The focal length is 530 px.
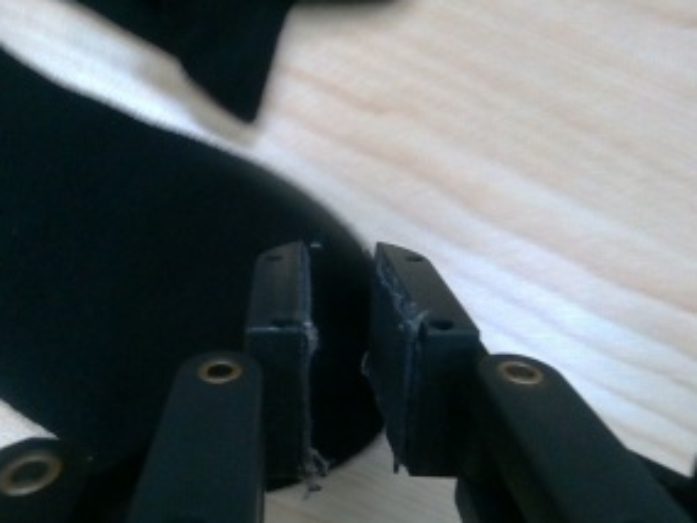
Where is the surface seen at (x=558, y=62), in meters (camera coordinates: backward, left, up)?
(-0.186, -0.069, 0.066)

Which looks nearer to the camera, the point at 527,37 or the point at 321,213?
the point at 321,213

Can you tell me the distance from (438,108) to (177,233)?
0.294 ft

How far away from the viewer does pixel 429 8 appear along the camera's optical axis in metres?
0.184

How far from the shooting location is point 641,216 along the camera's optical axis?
0.560 ft

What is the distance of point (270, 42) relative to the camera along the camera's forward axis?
6.50 inches

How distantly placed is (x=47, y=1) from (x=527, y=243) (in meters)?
0.163

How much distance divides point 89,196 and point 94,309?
34mm

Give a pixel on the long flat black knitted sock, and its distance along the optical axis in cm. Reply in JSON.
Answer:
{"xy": [13, 255], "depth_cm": 12.0}

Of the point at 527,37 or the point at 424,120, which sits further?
the point at 527,37

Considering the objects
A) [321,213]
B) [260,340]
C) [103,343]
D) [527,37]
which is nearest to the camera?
[260,340]

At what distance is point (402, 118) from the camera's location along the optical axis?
0.166 m

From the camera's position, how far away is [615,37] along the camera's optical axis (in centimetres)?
19.5

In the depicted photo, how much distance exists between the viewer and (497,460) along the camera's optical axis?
65mm

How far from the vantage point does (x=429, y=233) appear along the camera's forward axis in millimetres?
154

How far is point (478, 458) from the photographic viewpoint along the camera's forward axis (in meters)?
0.074

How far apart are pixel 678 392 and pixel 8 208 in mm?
183

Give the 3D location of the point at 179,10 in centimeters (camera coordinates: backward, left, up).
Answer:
(-16.2, 5.3, 7.9)
